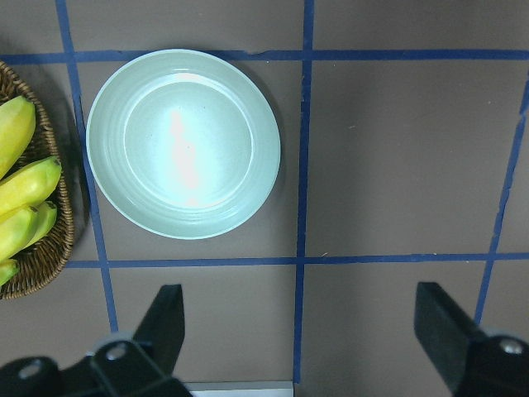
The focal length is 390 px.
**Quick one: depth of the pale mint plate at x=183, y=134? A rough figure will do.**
~0.41m

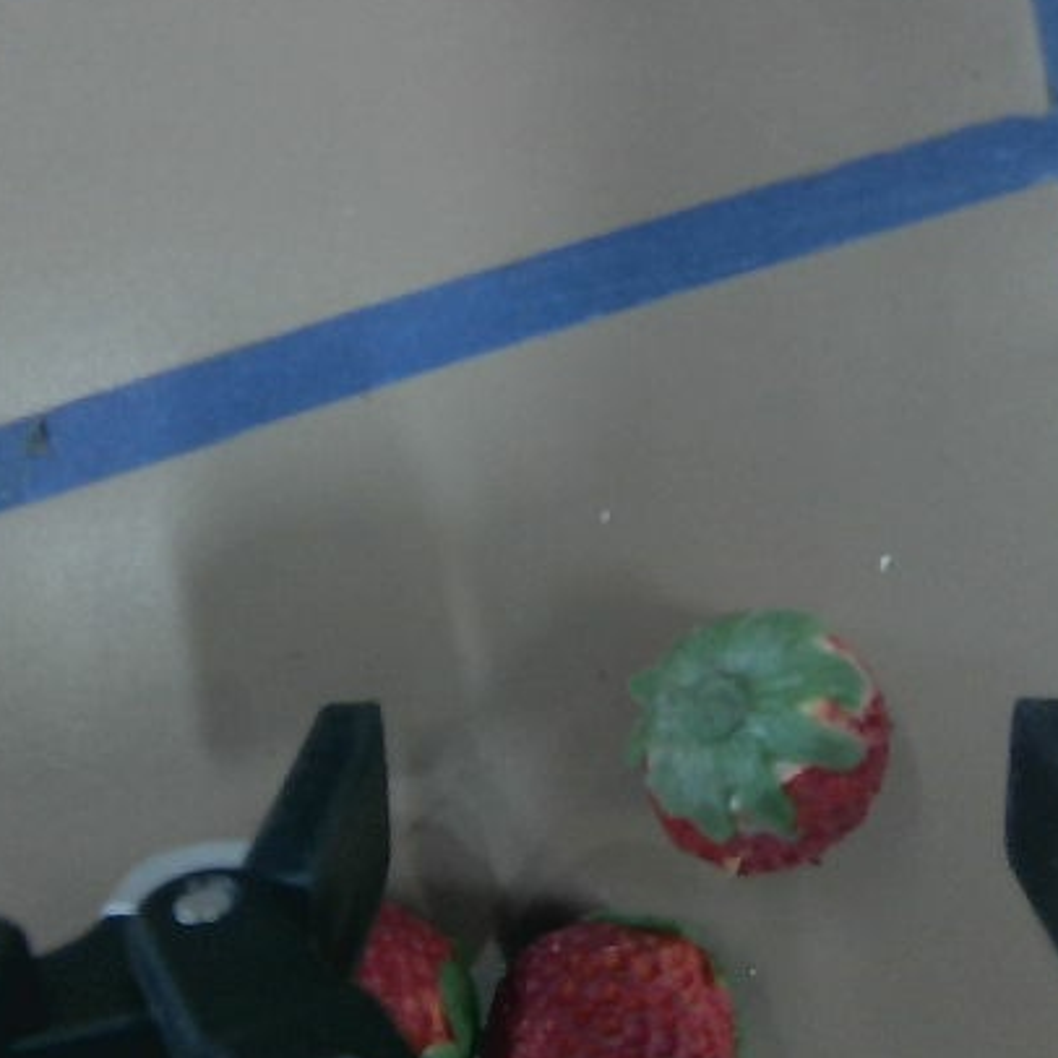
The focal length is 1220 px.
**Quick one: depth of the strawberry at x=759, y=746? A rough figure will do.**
~0.14m

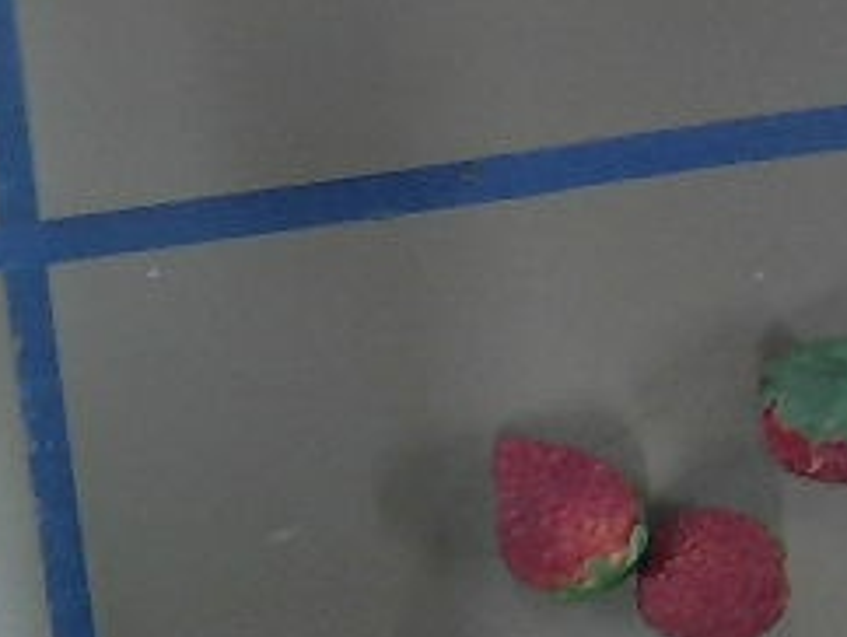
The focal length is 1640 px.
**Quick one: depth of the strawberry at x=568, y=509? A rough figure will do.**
~0.34m

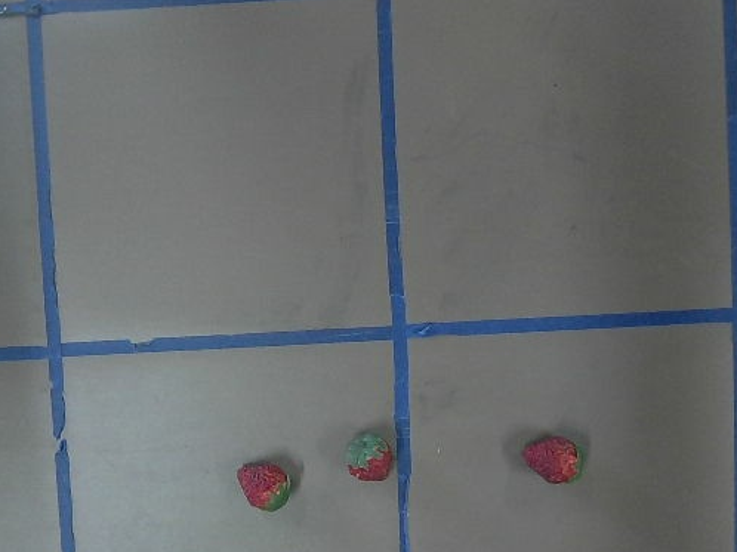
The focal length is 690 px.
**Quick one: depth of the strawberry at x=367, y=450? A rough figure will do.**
~0.46m

